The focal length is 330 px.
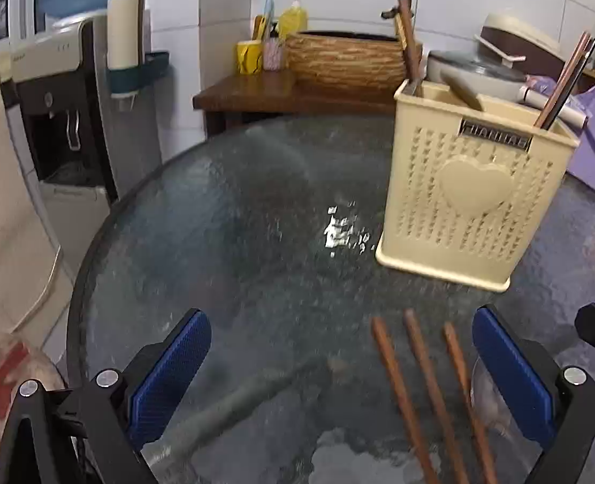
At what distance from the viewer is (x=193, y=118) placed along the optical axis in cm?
86.1

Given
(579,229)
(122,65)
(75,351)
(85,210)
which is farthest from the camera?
(85,210)

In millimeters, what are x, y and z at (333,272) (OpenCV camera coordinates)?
(32, 28, 293)

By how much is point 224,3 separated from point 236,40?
15.6 cm

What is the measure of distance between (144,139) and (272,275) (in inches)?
30.06

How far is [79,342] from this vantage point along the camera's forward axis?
0.734 feet

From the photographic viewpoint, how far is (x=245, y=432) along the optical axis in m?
0.183

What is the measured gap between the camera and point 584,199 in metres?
0.389

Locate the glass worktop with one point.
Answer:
(235, 229)

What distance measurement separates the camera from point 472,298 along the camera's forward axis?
0.259 meters

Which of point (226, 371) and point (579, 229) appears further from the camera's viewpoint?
point (579, 229)

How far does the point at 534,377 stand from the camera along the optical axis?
6.1 cm

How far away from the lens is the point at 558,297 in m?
0.246

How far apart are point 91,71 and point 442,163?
2.396 ft

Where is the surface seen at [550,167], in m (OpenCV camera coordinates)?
(0.177, -0.050, 0.177)

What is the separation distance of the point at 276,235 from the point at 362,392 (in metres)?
0.182

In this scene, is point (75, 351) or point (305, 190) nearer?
point (75, 351)

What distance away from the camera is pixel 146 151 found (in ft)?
2.841
